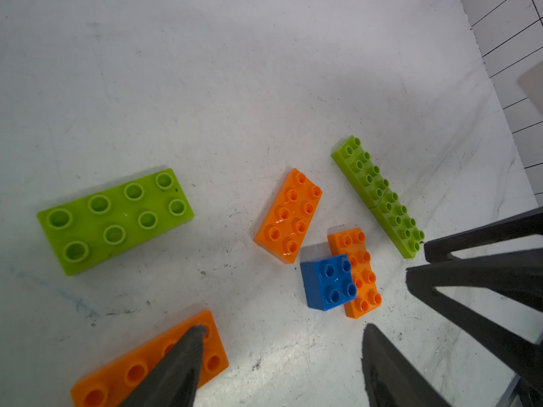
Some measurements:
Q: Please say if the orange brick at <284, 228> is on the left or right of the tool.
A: Right.
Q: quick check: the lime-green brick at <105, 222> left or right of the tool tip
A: Left.
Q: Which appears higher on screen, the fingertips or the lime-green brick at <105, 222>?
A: The lime-green brick at <105, 222>.
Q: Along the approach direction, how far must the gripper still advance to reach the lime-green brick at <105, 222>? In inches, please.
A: ~1.4 inches.
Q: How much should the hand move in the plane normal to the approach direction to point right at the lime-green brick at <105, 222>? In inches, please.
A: Left 3.2 inches / up 1.1 inches.
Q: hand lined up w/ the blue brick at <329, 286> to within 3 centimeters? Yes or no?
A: No.
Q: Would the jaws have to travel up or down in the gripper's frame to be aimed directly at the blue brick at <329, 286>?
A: Down.
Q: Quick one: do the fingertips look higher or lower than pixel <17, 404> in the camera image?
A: Higher.
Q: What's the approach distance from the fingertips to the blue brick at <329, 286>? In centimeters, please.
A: ~5.6 centimeters.
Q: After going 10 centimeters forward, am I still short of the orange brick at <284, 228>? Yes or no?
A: No.
